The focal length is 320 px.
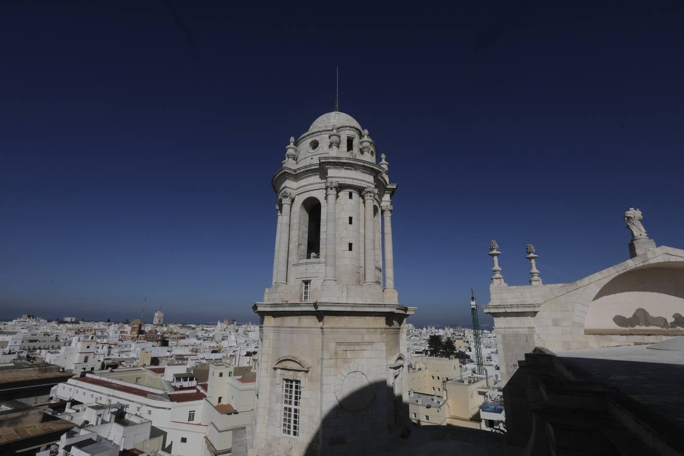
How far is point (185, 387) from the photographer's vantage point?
55750 millimetres

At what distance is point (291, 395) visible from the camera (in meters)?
14.6

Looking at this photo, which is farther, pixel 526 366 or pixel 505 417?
pixel 505 417

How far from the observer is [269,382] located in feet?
50.0

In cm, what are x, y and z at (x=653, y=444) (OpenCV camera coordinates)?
(299, 208, 303)

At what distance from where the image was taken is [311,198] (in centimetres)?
1848

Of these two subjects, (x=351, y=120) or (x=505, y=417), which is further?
(x=351, y=120)

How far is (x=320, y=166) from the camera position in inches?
677

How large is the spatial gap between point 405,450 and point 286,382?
6.16 metres

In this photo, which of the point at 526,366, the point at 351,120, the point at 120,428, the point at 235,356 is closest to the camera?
the point at 526,366

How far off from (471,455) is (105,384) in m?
60.6

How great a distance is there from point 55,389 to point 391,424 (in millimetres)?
71984

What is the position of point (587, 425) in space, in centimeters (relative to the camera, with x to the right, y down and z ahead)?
(296, 238, 380)

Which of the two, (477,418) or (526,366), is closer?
(526,366)

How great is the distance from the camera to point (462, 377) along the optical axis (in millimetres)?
55750

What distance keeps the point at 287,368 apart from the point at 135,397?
43448 mm

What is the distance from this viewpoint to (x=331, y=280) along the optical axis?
15.1 m

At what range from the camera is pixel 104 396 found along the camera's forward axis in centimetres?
4809

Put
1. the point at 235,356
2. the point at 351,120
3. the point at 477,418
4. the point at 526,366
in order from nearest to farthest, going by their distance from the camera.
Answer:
1. the point at 526,366
2. the point at 351,120
3. the point at 477,418
4. the point at 235,356

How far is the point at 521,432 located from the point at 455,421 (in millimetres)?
35022

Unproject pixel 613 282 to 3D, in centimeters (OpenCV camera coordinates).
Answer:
(1289, 259, 1498)

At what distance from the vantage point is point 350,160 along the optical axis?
55.3 ft

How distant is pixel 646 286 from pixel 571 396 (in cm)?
1524
